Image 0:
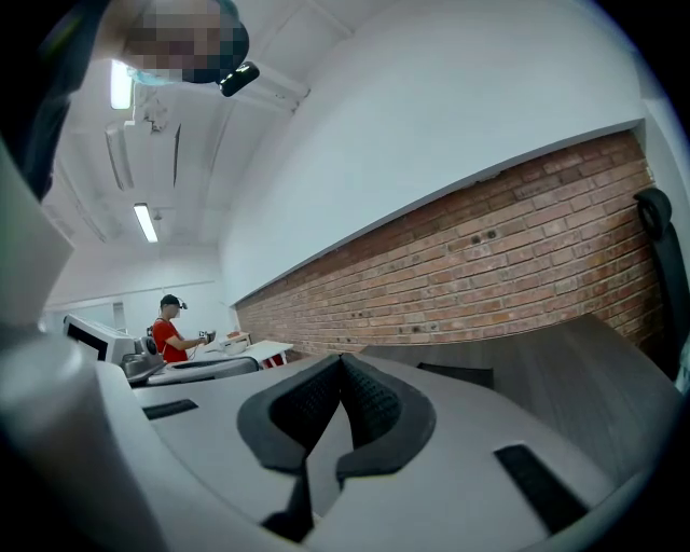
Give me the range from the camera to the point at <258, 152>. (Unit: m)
Roughly 1.62 m

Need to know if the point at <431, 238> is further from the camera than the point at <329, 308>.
No

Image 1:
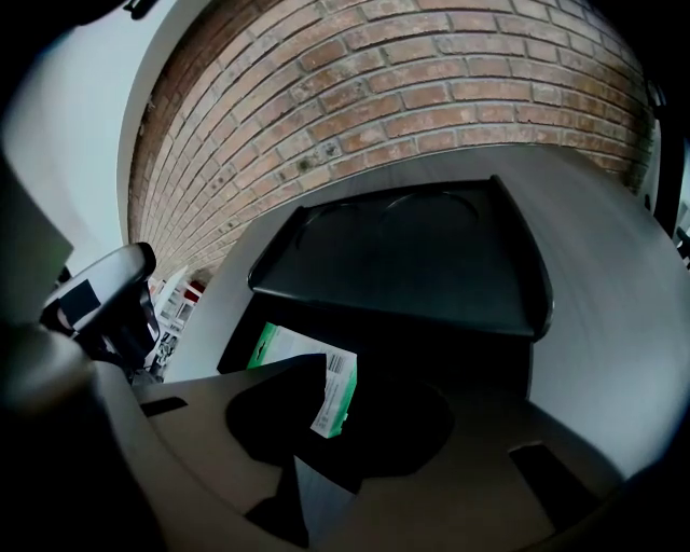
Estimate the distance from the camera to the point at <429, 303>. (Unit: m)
Roughly 0.09 m

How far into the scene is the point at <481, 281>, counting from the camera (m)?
Roughly 0.08 m

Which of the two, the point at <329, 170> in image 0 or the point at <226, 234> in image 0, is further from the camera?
The point at <226, 234> in image 0

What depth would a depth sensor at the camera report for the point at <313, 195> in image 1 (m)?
Roughly 0.48 m

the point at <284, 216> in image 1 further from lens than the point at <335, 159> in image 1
Yes

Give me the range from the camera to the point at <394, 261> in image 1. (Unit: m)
Roughly 0.12 m

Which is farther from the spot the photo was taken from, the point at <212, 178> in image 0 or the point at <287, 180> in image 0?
The point at <212, 178> in image 0

